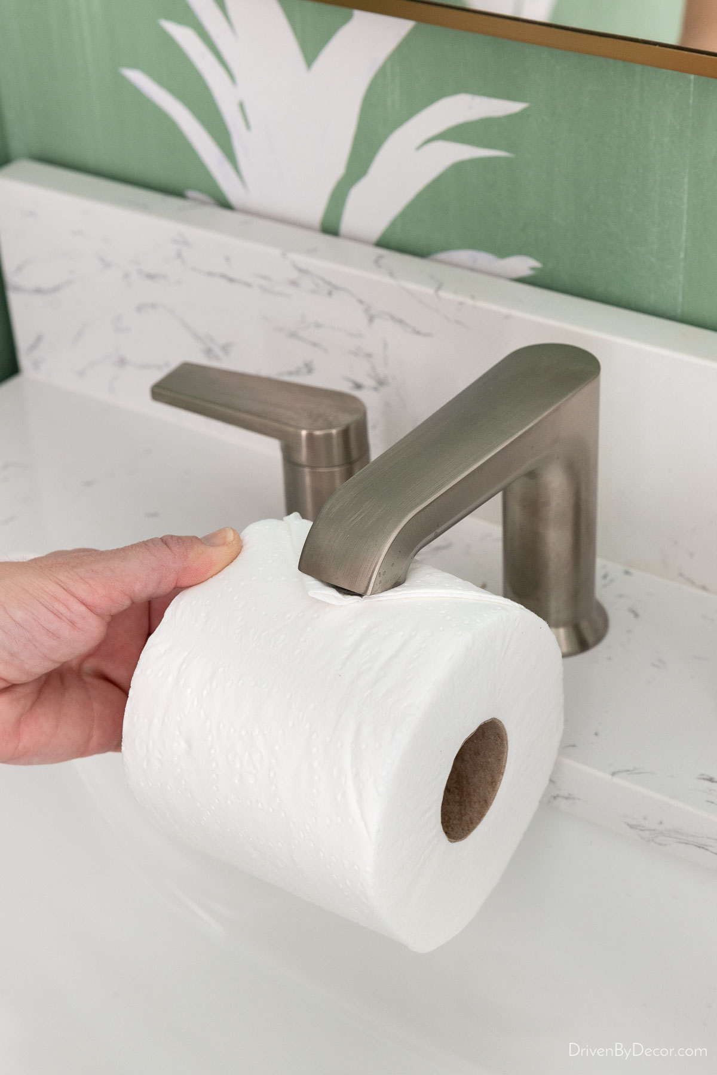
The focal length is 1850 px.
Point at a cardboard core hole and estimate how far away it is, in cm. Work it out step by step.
Position in the image: (474, 779)
Endpoints: (450, 842), (497, 719)
Span in the image = √((497 − 450)² + (842 − 719)²) = 132 px
Physical span ≈ 4.1 cm
Distance = focal length × physical span ÷ span in the image = 1850 × 4.1 ÷ 132 = 57.5 cm
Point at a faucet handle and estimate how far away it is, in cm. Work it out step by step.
Position in the image: (283, 418)
Endpoints: (171, 371), (364, 466)
Span in the image = √((364 − 171)² + (466 − 371)²) = 215 px
Physical span ≈ 7.7 cm
Distance = focal length × physical span ÷ span in the image = 1850 × 7.7 ÷ 215 = 66.3 cm
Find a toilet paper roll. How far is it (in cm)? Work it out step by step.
Position in the image: (348, 736)
Endpoints: (135, 671), (539, 794)
Span in the image = √((539 − 135)² + (794 − 671)²) = 422 px
Physical span ≈ 12.2 cm
Distance = focal length × physical span ÷ span in the image = 1850 × 12.2 ÷ 422 = 53.5 cm
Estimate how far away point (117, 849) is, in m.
0.70
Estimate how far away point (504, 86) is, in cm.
66.8
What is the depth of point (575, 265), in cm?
69.0
